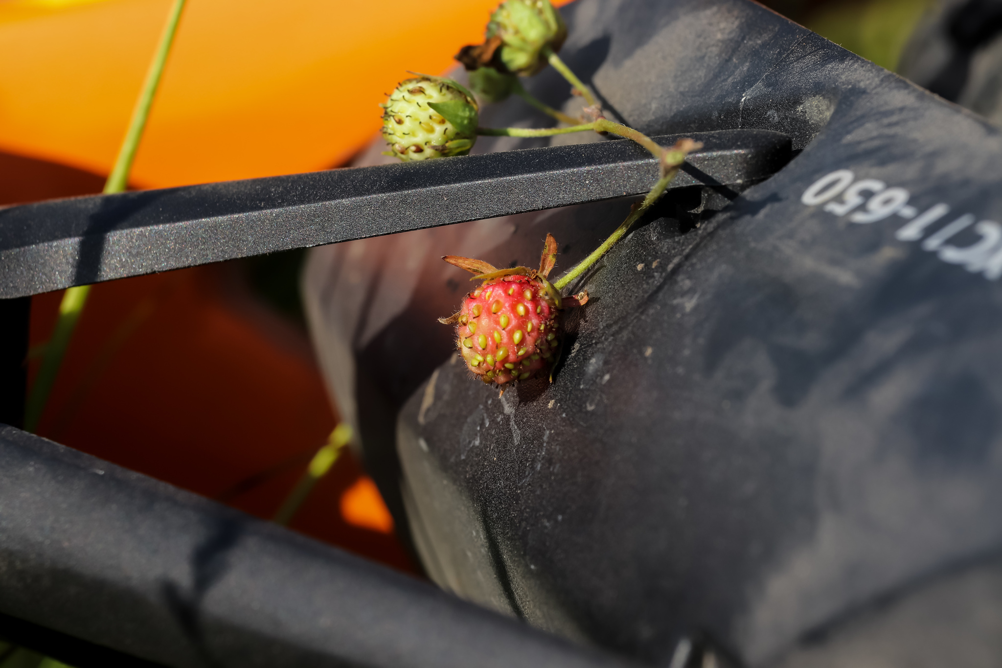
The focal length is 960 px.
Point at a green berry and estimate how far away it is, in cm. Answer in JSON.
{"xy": [430, 119], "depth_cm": 11.3}
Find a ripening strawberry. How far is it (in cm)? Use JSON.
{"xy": [510, 318], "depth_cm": 9.9}
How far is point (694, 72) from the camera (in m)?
0.122
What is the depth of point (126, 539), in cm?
9.1
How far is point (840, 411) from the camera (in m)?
0.079
